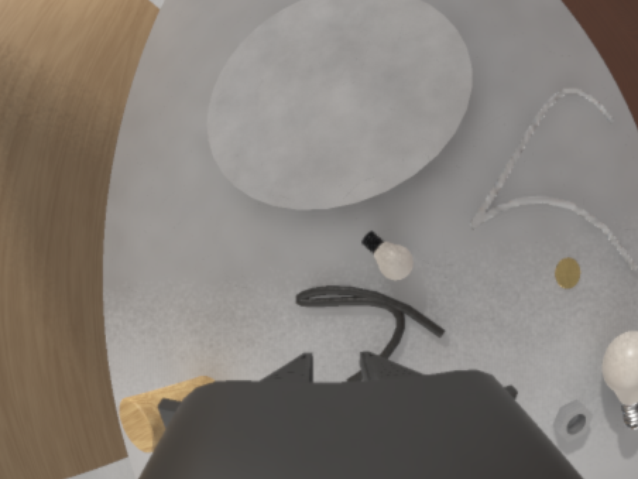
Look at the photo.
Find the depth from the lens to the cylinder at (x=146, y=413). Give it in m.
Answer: Approximately 0.151 m.
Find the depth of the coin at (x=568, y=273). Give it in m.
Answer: Approximately 0.146 m.
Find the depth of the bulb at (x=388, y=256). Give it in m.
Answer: Approximately 0.174 m.
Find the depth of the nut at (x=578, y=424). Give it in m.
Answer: Approximately 0.119 m.
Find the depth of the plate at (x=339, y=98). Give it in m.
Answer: Approximately 0.222 m.
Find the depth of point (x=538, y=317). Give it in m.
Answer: Approximately 0.152 m.
